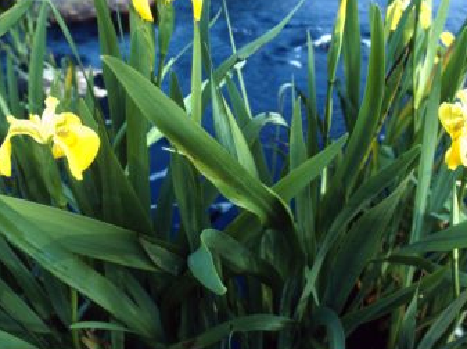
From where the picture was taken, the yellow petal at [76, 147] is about 71.1 centimeters away.
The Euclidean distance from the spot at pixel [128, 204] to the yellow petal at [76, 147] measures 13.1 centimeters.
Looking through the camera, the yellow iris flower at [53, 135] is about 71.9 centimeters away.
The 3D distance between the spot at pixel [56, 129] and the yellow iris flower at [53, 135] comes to 0.6 centimeters.
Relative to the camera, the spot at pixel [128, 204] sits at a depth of 82.2 centimeters.
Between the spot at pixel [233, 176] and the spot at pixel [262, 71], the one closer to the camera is the spot at pixel [233, 176].
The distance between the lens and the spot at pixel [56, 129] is 72.2 centimeters.
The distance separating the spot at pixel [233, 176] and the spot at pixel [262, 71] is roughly 161.4 centimeters.
